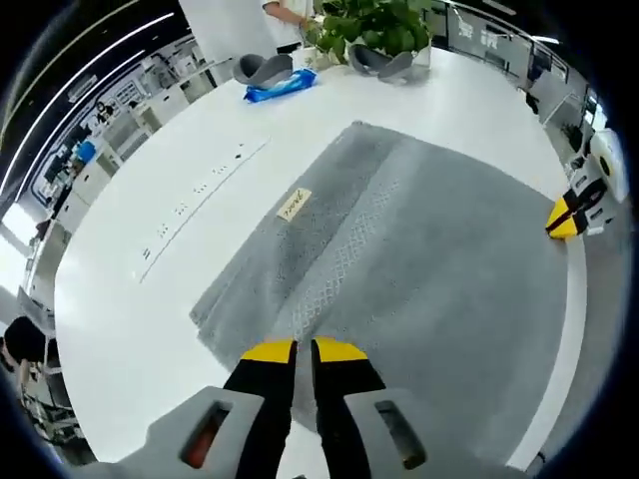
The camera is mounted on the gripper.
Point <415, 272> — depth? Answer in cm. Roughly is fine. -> Roughly 16cm.
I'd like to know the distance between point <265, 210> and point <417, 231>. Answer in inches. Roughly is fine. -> Roughly 6in in a straight line.
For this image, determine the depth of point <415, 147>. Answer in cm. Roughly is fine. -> Roughly 24cm from the viewpoint.
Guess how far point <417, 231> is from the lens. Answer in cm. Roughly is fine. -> Its depth is about 18cm.
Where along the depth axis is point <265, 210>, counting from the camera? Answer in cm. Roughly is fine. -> Depth: 23cm.
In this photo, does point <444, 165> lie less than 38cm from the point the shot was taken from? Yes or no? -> yes
